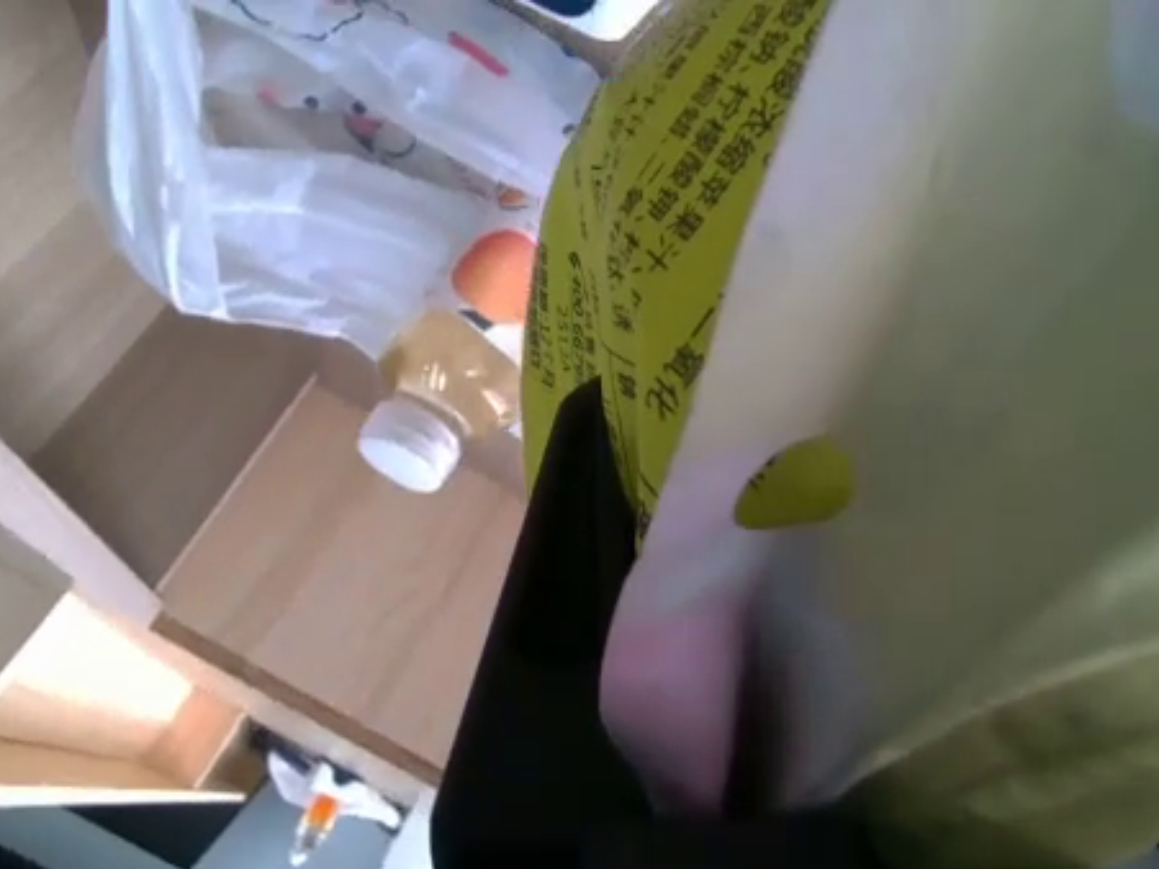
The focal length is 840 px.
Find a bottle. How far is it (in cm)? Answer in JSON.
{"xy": [453, 376], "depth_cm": 34.2}
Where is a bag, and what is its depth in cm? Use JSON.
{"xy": [319, 137], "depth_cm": 43.8}
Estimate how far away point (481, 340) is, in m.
0.345
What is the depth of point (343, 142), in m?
0.439
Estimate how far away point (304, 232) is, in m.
0.471
